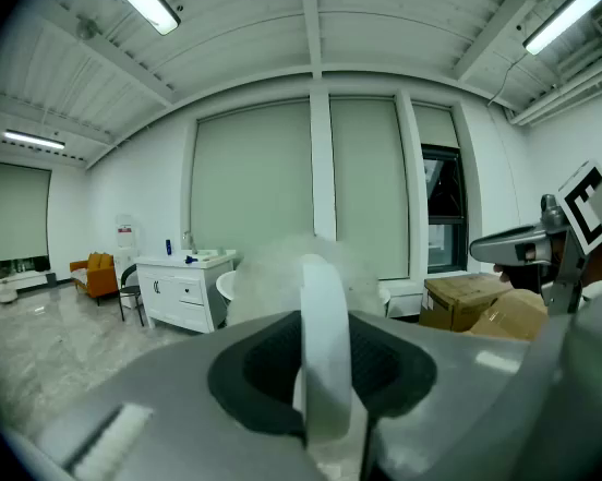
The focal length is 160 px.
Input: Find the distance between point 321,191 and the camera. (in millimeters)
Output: 1448 millimeters.
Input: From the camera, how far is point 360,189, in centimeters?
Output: 152 centimeters.
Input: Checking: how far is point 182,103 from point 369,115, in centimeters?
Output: 224 centimeters.
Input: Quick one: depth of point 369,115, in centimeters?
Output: 141 centimeters.
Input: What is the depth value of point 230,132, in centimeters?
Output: 167 centimeters.
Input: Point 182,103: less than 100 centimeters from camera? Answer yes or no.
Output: No.
